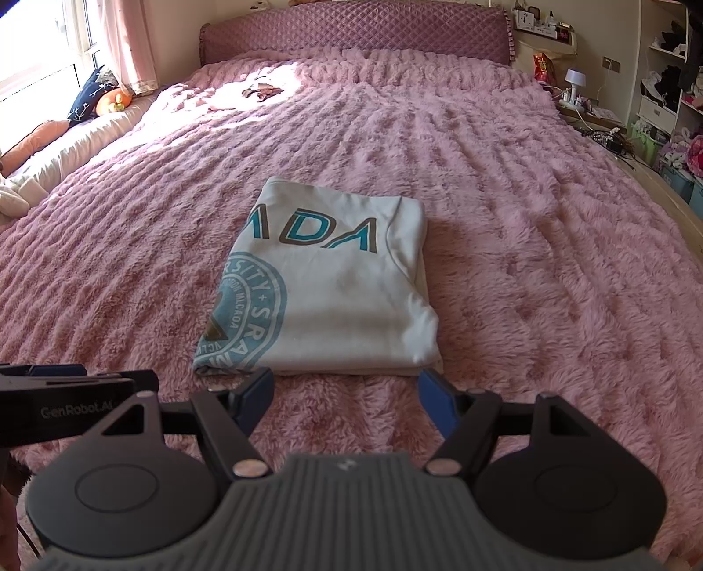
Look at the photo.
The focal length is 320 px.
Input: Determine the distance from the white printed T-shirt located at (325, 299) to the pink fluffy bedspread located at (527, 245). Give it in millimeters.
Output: 288 mm
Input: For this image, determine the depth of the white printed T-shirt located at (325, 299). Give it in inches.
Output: 13.4 in
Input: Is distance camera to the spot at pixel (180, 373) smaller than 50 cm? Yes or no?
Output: Yes
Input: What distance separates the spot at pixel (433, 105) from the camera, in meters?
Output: 1.050 m
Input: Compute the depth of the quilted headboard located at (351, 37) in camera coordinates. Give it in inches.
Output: 61.9 in
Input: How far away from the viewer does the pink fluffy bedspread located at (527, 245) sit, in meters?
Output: 0.404 m
